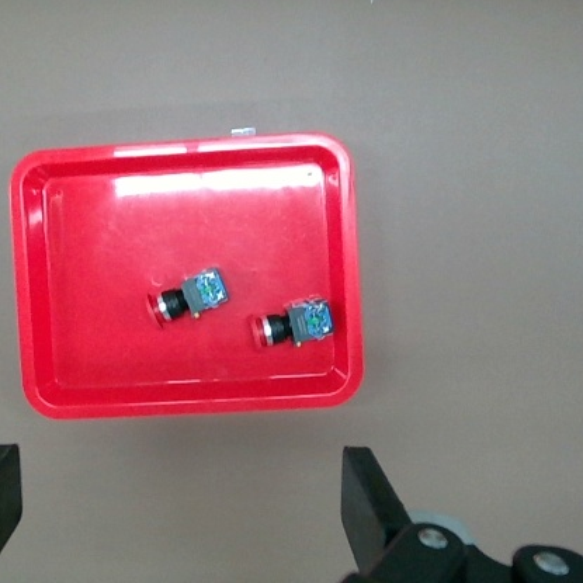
How far off are the gripper fingertips from the red tray at pixel <187, 396>?
38.1 centimeters
